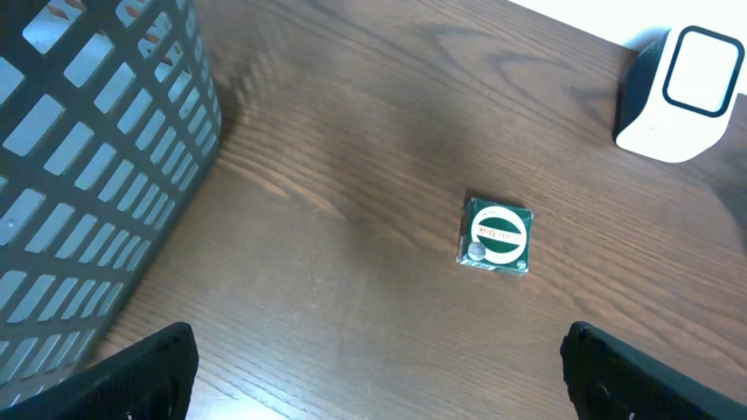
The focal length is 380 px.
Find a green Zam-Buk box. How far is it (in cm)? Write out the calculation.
Position in the image: (496, 223)
Edge pixels: (461, 231), (528, 241)
Span in pixels = sqrt((528 - 461)^2 + (241 - 231)^2) = 68 px
True span: about 6.5 cm
Depth = focal length * true span / span in pixels = 380 * 6.5 / 68 = 36.3 cm
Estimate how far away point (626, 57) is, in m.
0.480
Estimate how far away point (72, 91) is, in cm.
16.1
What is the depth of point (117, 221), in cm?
23.9
